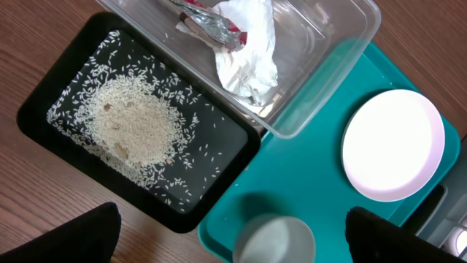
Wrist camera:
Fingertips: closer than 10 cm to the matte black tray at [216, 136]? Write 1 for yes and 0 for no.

0

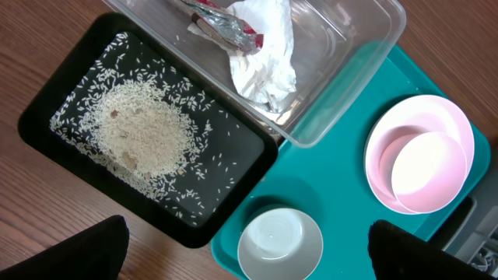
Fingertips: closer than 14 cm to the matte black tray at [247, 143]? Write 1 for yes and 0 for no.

0

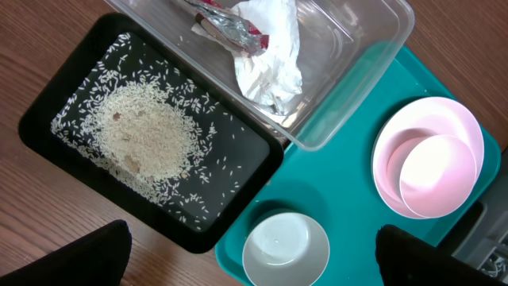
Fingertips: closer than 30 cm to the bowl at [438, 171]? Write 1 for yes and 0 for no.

0

